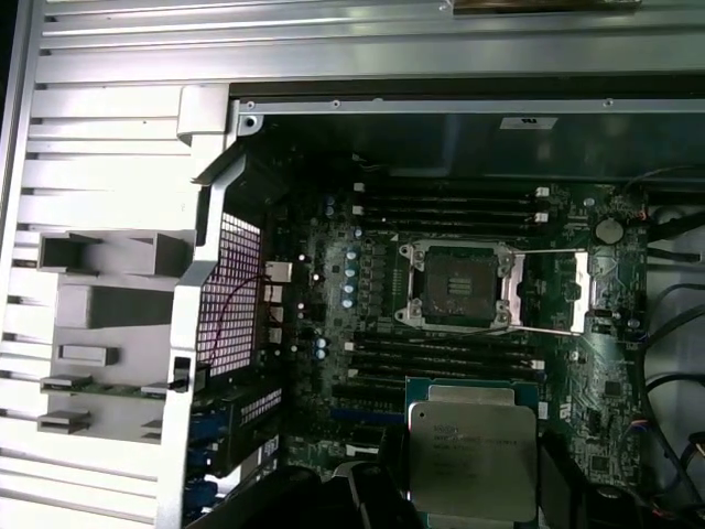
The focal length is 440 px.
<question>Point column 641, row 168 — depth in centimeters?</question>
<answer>It's roughly 29.8 centimeters from the lens.</answer>
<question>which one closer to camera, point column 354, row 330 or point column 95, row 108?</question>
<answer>Point column 354, row 330 is nearer.</answer>
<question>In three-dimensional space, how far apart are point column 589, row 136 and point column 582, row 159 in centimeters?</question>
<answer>Roughly 4.2 centimeters in a straight line.</answer>
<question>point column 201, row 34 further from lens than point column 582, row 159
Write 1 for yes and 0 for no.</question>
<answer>1</answer>
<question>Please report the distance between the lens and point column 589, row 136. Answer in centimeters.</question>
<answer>Depth: 25.6 centimeters.</answer>
